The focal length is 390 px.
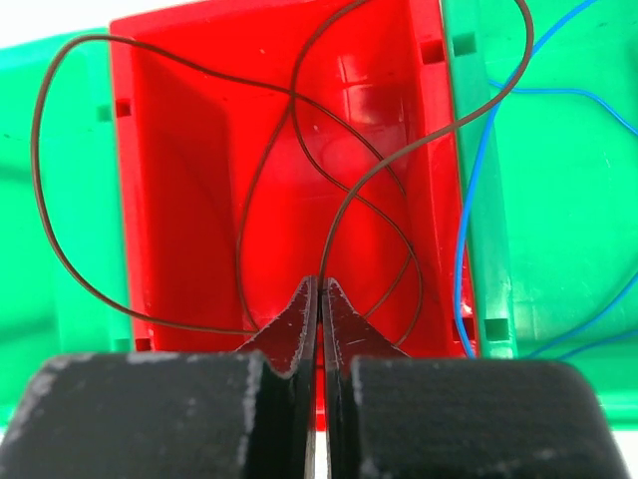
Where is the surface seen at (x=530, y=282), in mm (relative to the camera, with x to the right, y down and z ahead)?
(100, 20, 187)

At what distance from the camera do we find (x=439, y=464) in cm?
2.9

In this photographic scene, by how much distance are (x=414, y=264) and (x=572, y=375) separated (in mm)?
165

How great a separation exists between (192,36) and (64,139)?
13.8cm

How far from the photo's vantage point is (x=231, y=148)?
21.3 cm

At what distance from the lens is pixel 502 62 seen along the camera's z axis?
0.185 meters

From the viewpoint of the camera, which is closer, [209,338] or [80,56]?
[80,56]

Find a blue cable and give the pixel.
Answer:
[464,230]

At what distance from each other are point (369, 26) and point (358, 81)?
0.143 feet

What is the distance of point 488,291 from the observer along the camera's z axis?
119 mm

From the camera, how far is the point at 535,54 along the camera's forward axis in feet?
0.601

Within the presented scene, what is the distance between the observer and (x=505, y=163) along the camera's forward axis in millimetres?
189

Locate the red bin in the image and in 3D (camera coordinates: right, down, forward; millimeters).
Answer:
[169, 150], at (-64, -38, 161)

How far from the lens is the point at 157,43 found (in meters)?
0.146

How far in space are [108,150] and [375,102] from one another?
124 mm

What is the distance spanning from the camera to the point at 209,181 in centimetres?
19.2

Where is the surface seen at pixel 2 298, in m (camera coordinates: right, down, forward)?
(-0.172, 0.030, 0.206)

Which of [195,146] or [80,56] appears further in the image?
[195,146]

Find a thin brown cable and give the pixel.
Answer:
(289, 109)

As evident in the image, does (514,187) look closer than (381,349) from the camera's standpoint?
No
